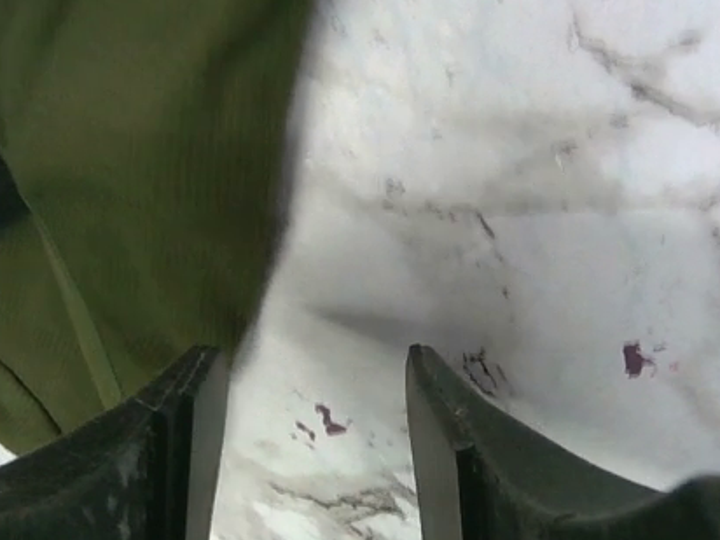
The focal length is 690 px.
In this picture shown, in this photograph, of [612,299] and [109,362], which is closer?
[612,299]

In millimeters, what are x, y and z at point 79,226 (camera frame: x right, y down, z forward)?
(-71, -11, 172)

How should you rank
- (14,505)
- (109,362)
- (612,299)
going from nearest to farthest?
(14,505)
(612,299)
(109,362)

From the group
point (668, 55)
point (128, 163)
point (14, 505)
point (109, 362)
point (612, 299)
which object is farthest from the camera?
point (109, 362)

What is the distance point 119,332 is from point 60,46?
2.91 inches

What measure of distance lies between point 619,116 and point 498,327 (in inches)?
1.99

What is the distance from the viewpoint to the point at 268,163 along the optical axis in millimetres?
154

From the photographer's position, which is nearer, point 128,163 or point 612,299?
point 612,299

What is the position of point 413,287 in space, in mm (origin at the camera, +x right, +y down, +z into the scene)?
(12, 4, 154)

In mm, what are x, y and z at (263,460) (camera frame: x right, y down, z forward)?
(-28, 55, 198)

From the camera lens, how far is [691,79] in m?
0.116

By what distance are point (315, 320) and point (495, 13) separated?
0.082 m

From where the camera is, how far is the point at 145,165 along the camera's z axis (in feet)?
0.514

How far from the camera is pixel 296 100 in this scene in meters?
0.147

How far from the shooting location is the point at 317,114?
14.6 centimetres

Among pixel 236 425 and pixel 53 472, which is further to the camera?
pixel 236 425

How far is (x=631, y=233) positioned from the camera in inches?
5.11

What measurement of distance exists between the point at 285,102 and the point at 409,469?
0.316 feet

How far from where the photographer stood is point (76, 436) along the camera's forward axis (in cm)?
9.3

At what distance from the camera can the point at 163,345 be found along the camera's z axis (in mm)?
181

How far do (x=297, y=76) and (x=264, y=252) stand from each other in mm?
43

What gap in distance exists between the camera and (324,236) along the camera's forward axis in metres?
0.158

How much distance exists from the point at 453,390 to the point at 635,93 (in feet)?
0.199
